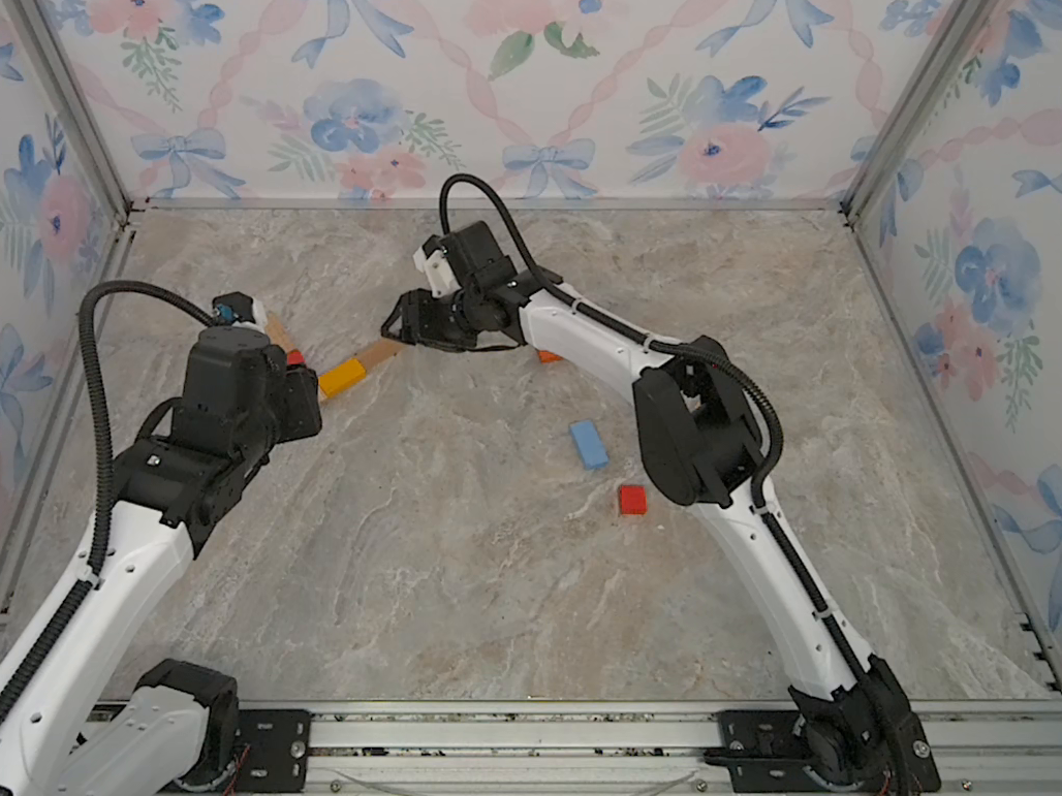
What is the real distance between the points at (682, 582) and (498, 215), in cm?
46.4
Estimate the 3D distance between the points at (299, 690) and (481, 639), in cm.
19.7
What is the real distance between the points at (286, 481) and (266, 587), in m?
0.127
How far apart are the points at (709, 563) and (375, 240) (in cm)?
64.4
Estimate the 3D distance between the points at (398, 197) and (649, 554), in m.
0.665
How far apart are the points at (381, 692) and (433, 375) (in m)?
0.387
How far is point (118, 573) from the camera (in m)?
0.492
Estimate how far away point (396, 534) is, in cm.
90.2
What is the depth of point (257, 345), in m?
0.616
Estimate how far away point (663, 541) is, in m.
0.896
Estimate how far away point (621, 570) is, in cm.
87.7
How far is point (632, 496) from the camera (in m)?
0.925
